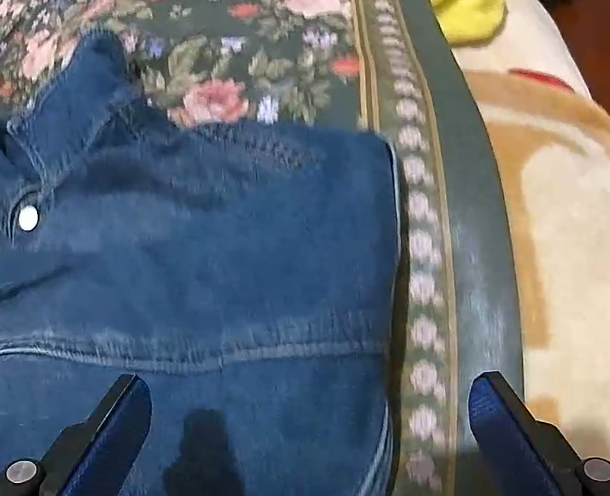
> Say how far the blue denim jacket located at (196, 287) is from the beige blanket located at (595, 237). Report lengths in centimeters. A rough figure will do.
18 centimeters.
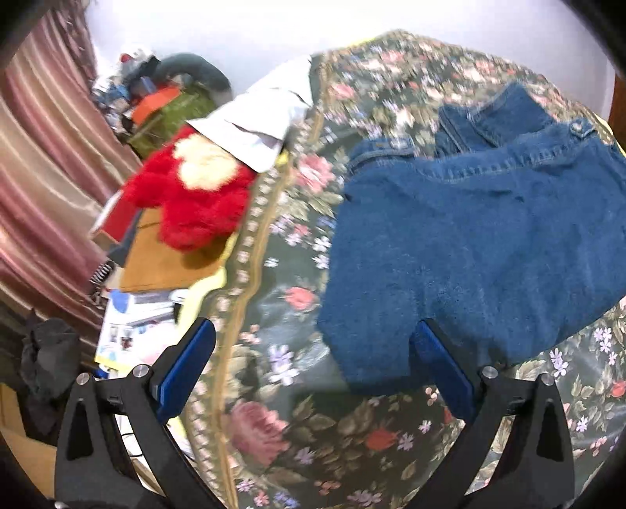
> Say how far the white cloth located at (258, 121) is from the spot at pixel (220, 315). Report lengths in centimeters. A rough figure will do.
37 centimeters.
